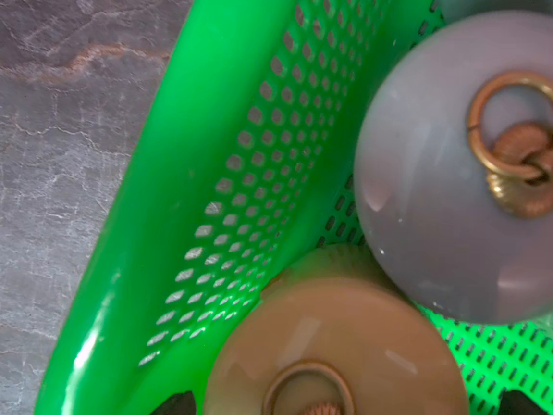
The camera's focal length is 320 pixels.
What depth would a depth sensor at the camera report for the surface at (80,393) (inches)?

~3.9 inches

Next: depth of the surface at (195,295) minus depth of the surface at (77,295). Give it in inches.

~0.8 inches

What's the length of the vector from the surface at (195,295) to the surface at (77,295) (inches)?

~1.3 inches

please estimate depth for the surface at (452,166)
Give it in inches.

~2.9 inches

